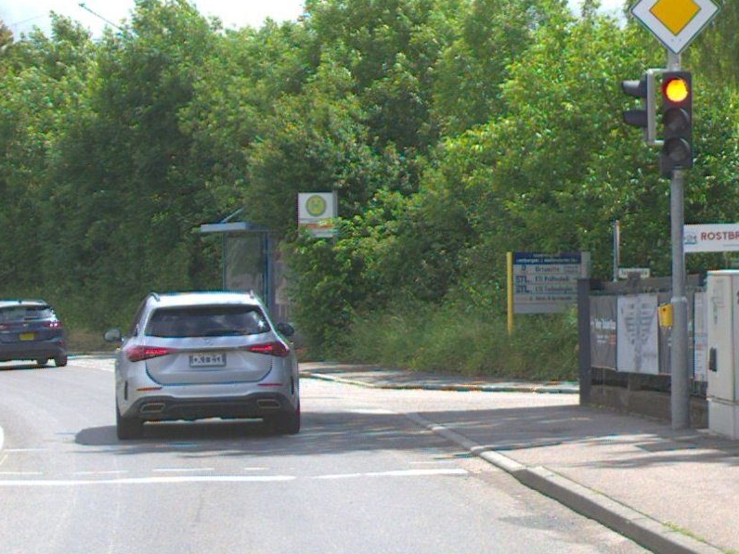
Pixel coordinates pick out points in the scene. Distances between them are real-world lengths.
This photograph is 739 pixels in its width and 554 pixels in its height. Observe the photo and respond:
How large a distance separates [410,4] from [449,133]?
163 inches

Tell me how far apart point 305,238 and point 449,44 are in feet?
17.0

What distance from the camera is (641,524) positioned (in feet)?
61.8

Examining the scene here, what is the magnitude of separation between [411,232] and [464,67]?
13.2 feet

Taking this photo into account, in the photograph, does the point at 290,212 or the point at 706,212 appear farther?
the point at 290,212

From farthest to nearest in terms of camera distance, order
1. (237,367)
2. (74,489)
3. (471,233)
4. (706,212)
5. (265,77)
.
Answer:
(265,77) > (471,233) > (706,212) > (237,367) > (74,489)

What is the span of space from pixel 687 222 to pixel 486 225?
6433mm

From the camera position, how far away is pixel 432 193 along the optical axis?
6619 centimetres

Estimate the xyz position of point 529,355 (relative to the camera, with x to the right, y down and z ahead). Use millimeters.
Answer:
(2753, 1346, 54723)

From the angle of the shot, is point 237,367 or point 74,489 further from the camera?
point 237,367

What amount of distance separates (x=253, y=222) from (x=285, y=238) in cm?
93

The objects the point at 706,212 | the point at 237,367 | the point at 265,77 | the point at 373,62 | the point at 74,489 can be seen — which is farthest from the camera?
the point at 265,77

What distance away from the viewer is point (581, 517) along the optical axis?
66.8 ft

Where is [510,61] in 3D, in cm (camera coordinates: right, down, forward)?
(270, -409, 6094)

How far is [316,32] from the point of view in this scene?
70038 millimetres

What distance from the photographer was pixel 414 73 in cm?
6778

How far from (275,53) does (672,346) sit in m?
44.7

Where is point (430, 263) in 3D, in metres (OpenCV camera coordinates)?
(1.19, -0.28, 62.67)

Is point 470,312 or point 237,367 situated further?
point 470,312

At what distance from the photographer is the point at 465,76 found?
66707 mm

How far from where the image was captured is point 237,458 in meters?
27.8

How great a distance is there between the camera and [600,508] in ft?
68.5

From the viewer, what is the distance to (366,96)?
67556mm
